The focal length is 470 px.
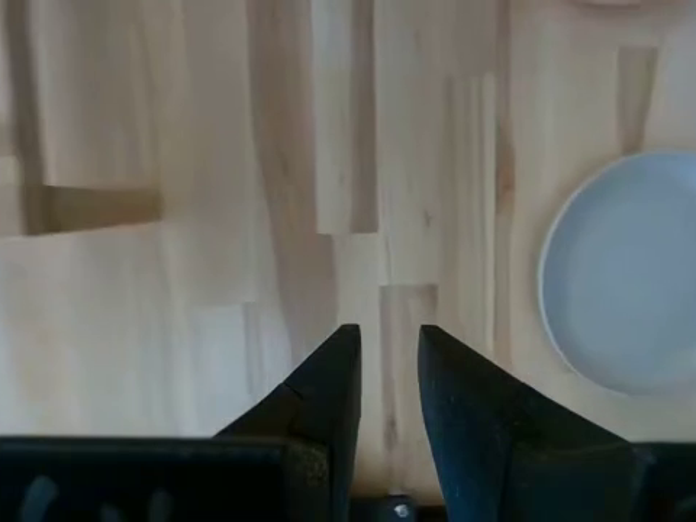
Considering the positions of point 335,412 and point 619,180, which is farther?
point 619,180

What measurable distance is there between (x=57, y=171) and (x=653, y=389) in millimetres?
482

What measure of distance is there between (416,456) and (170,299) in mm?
224

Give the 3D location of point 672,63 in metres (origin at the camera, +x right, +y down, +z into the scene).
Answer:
(0.244, -0.149, 0.349)

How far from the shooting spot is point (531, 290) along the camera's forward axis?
1.183 feet

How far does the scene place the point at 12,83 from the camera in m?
0.162

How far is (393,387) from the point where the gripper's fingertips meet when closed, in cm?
26.4

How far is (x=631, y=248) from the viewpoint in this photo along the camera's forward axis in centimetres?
36.2

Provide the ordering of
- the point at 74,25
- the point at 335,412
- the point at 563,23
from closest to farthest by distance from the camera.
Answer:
1. the point at 335,412
2. the point at 74,25
3. the point at 563,23

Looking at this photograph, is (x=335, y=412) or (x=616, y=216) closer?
(x=335, y=412)

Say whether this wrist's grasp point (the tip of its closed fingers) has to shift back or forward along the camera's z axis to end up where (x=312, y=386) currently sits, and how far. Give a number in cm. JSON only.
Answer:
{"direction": "back", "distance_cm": 3.6}

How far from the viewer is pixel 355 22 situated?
328 mm

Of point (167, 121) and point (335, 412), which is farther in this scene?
point (167, 121)

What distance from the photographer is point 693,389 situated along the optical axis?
381 millimetres

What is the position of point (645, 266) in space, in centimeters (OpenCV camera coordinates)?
(23.5, 0.4, 36.5)

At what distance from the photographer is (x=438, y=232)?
13.75 inches

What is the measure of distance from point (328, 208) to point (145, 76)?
153mm

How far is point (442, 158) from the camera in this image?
0.343 metres

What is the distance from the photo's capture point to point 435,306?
0.356m

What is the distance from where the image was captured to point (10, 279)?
328 mm

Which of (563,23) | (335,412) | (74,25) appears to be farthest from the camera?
(563,23)

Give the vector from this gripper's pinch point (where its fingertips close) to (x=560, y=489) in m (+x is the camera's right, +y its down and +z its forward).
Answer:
(0.011, 0.004, -0.061)

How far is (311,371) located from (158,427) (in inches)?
12.59

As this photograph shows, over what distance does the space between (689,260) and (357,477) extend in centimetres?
31.5

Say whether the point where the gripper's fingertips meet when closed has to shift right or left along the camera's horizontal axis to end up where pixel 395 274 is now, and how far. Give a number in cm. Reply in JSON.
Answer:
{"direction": "right", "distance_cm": 2.4}

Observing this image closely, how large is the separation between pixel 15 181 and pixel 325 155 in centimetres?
20.5

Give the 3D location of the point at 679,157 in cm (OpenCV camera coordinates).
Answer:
(24.5, -7.7, 34.2)
